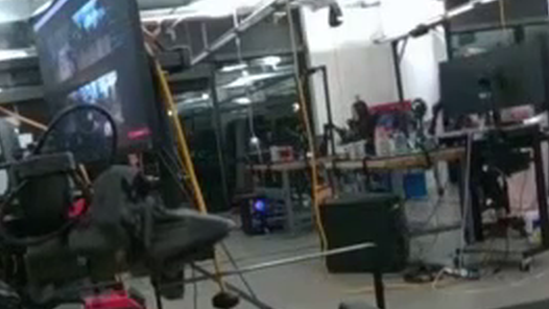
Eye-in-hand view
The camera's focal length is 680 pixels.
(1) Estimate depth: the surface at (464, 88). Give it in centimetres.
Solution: Approximately 498 cm
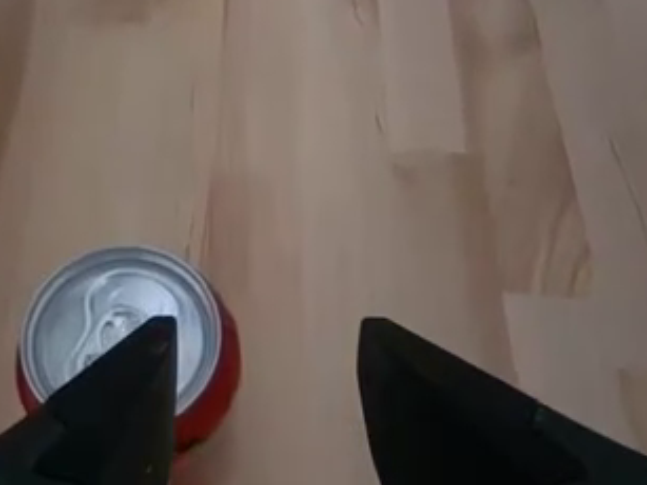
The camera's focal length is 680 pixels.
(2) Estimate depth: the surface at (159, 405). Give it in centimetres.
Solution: Approximately 8 cm
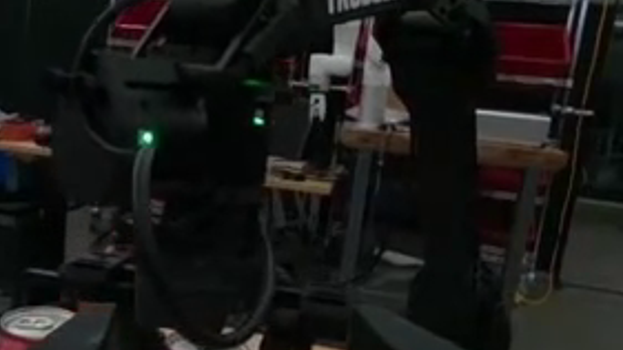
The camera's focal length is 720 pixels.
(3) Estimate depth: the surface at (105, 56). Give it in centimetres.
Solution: Approximately 34 cm
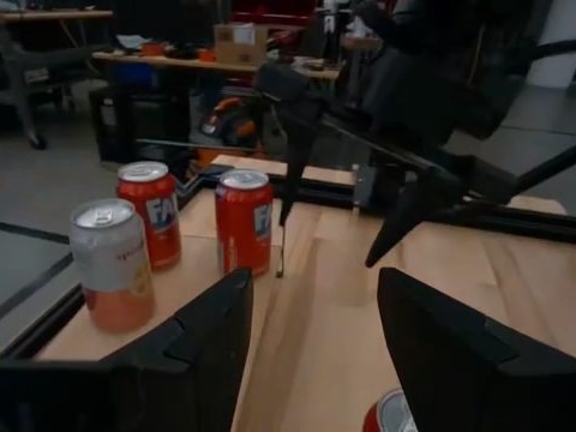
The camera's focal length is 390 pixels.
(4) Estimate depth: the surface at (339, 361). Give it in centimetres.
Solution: Approximately 42 cm
